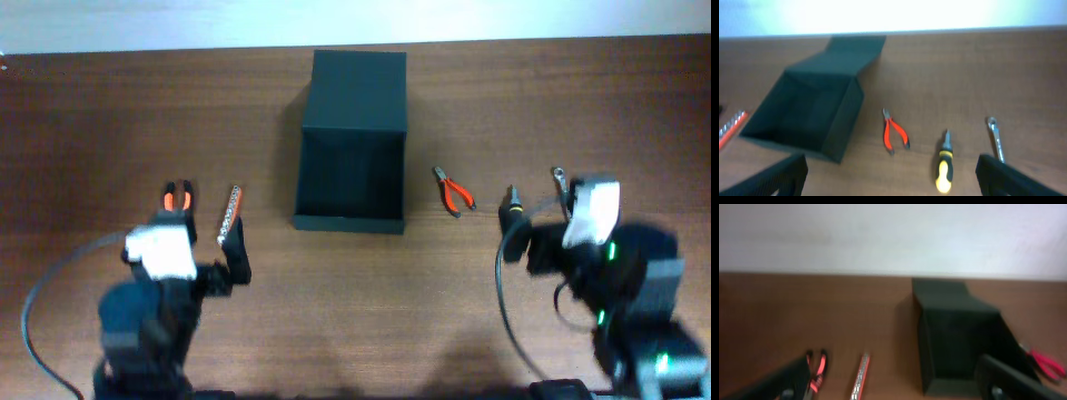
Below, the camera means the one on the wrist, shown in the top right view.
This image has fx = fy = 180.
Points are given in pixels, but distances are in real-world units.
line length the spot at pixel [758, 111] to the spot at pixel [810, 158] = 6.1 in
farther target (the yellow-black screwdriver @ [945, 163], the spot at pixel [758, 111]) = the spot at pixel [758, 111]
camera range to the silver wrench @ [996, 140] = 13.8 in
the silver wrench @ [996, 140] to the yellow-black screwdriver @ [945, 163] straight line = 4.9 in
